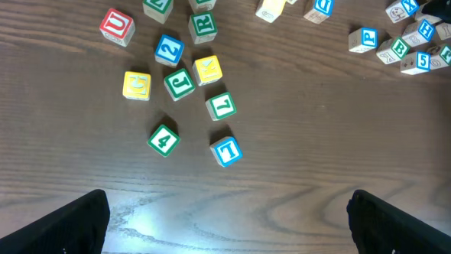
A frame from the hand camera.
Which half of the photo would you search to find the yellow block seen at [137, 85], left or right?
Left.

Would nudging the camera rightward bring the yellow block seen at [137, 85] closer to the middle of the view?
No.

